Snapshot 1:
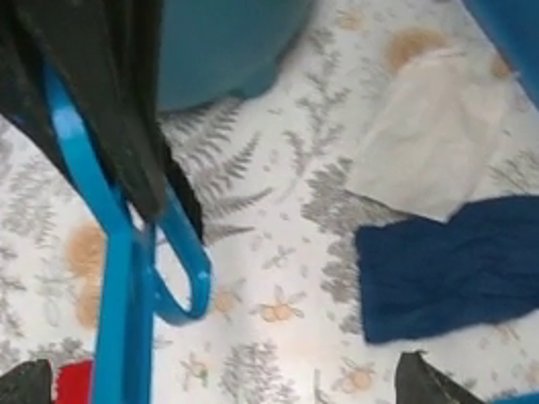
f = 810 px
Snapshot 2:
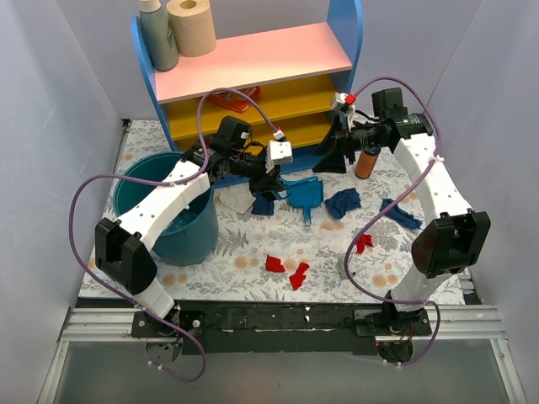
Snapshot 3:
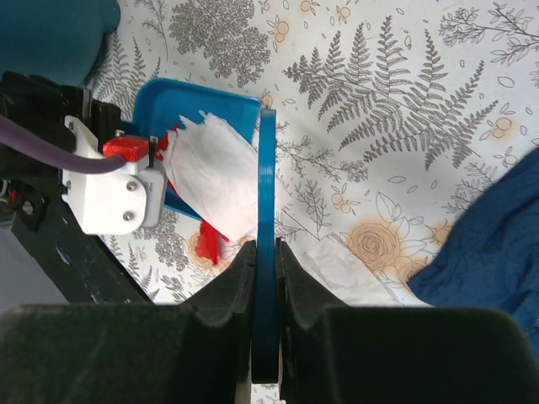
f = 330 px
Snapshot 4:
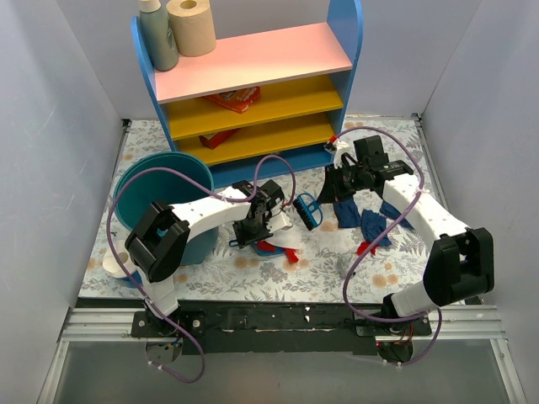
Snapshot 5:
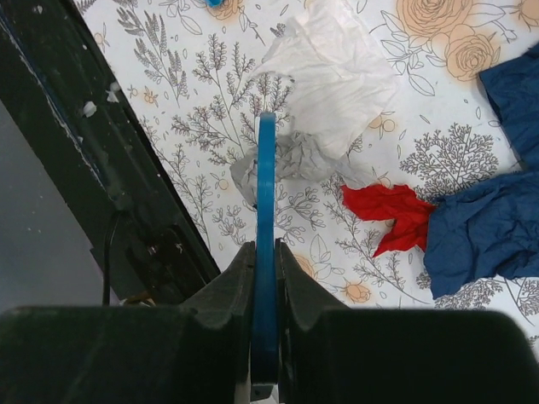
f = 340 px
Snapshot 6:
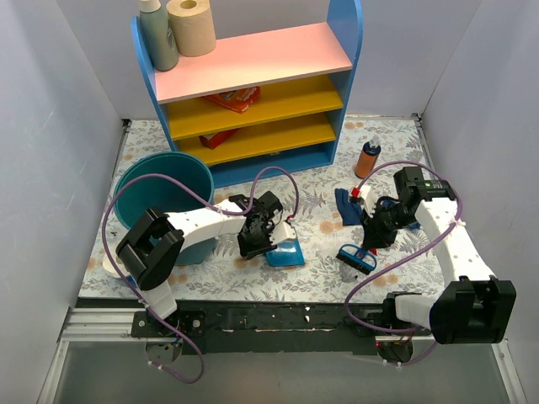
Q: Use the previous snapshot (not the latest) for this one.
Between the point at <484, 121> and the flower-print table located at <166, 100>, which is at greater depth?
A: the flower-print table located at <166, 100>
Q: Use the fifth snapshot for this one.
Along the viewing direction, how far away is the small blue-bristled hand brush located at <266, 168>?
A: approximately 13.5 centimetres
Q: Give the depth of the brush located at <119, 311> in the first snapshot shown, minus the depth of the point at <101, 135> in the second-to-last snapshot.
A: -11.3 centimetres
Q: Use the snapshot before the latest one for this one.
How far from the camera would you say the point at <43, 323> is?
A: approximately 3.2 centimetres
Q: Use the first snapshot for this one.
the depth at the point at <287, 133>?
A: approximately 51.6 centimetres
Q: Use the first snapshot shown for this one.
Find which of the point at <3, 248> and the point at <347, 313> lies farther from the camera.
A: the point at <3, 248>
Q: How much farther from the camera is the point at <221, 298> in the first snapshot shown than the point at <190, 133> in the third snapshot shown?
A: 16.2 centimetres
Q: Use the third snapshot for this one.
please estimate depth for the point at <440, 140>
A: approximately 23.5 centimetres
